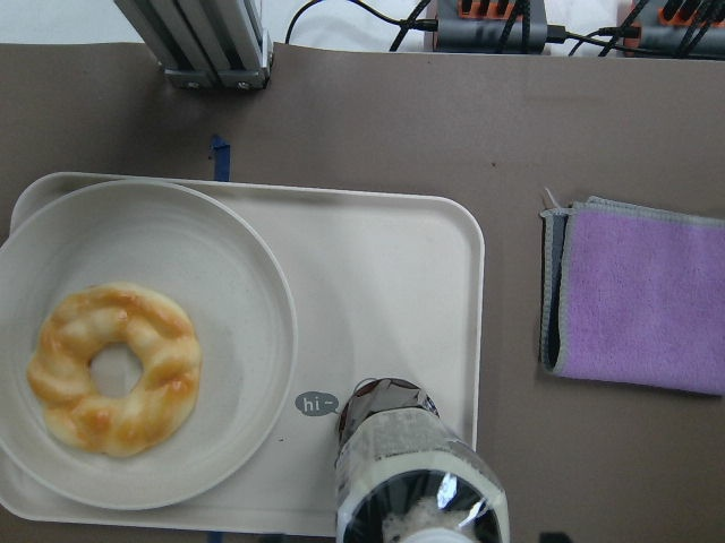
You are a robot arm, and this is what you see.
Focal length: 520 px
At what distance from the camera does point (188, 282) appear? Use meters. 0.345
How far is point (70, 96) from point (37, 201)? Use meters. 0.076
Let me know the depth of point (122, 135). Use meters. 0.356
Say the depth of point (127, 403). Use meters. 0.316
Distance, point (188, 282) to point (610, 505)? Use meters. 0.317
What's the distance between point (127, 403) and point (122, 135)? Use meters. 0.178
